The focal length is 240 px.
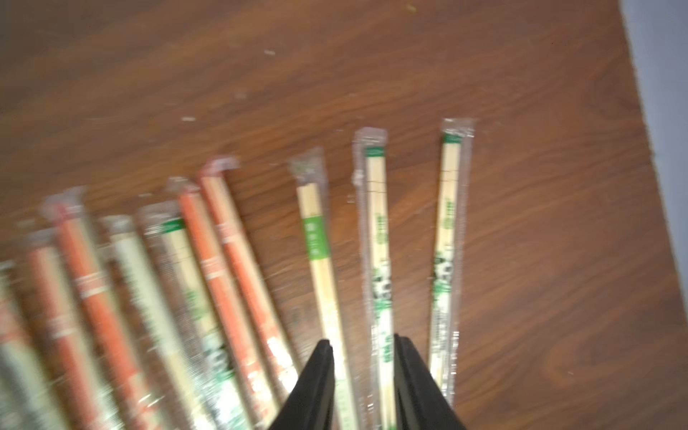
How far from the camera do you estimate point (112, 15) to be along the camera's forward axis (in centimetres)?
14.7

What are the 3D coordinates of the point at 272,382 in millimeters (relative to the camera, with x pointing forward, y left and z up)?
(163, 53, -104)

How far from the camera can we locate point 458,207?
17.7 cm

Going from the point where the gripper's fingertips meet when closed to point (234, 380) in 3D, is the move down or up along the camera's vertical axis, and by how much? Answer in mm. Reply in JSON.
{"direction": "down", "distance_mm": 48}

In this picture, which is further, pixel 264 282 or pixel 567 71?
pixel 567 71

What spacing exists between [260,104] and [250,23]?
0.049m

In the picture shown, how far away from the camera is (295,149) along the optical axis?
0.161 meters

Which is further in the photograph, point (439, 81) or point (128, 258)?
point (439, 81)

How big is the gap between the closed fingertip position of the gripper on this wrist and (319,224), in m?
0.088

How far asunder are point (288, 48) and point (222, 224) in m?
0.116

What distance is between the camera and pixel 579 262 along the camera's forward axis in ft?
0.623

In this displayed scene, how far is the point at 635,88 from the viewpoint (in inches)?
7.50

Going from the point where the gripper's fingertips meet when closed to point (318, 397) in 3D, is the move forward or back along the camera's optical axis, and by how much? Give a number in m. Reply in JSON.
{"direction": "back", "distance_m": 0.038}

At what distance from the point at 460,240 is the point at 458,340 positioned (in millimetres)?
70

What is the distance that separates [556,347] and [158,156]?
315mm

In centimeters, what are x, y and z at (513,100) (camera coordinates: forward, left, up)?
(17.9, -12.1, 8.2)

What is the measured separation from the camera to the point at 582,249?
190mm

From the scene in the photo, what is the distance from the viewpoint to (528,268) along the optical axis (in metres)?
0.185

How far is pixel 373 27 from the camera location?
0.166m

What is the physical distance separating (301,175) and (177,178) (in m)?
0.077

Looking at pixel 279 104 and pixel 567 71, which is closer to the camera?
pixel 279 104

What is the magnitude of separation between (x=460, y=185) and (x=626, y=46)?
0.562 feet

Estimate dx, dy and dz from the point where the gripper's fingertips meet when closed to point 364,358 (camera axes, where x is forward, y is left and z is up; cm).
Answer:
(7.8, -0.5, -4.3)

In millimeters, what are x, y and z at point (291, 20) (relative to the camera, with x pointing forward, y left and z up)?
(160, 39, 122)

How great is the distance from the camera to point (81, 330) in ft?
0.479
